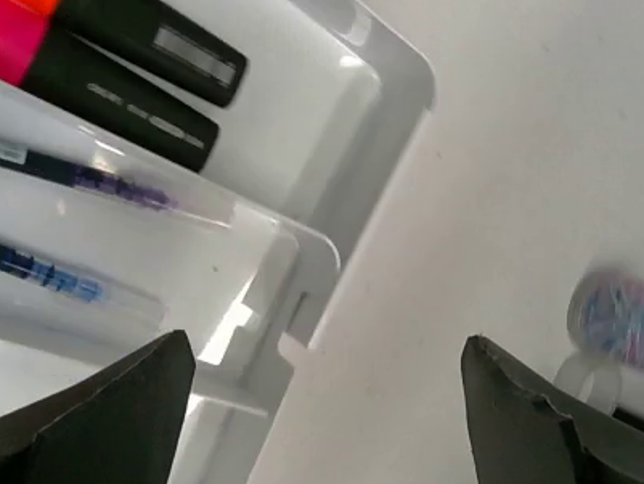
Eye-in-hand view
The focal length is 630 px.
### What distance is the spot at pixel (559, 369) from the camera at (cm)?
It's about 41.1cm away.

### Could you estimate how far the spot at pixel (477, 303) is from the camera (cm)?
That's 36.6cm.

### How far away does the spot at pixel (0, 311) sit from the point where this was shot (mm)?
Estimated at 245mm.

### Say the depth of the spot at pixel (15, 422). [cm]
The spot at pixel (15, 422) sits about 9.3cm away.

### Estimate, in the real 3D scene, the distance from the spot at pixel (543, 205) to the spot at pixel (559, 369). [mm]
~115mm

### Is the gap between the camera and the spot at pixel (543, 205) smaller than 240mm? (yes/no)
no

